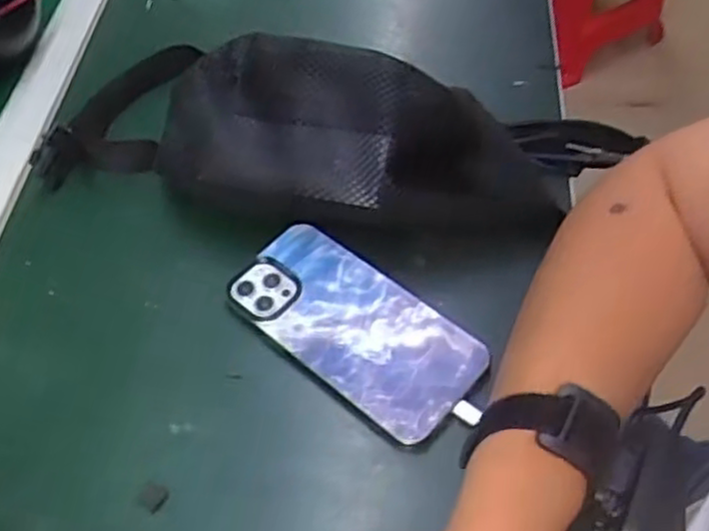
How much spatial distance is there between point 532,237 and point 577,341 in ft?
0.355

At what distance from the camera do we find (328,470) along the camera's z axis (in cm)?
41.3

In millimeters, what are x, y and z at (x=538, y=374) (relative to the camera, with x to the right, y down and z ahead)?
(94, 56, 379)

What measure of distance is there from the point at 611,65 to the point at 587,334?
1.387 meters

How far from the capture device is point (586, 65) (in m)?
1.584

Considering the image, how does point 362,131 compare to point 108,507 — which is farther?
point 362,131

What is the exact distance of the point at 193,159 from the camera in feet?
1.568

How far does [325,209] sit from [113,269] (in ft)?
0.498

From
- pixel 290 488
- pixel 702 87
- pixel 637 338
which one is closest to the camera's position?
pixel 637 338

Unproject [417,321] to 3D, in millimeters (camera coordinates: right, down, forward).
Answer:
(38, 34, 448)

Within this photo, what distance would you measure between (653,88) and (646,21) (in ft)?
0.589

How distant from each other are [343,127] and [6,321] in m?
0.251

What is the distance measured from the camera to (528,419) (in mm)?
337

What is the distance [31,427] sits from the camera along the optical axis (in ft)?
1.422

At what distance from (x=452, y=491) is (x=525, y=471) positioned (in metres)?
0.088

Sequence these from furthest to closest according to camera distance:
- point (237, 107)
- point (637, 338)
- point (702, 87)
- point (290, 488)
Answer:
1. point (702, 87)
2. point (237, 107)
3. point (290, 488)
4. point (637, 338)

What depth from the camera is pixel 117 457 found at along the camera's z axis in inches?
16.49

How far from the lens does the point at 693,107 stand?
59.36 inches

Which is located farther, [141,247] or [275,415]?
[141,247]

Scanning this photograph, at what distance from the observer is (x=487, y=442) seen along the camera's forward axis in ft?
1.111

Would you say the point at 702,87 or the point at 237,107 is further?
the point at 702,87

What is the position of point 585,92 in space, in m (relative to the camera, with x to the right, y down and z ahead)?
(0.490, -0.367, 1.568)

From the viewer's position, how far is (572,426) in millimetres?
329
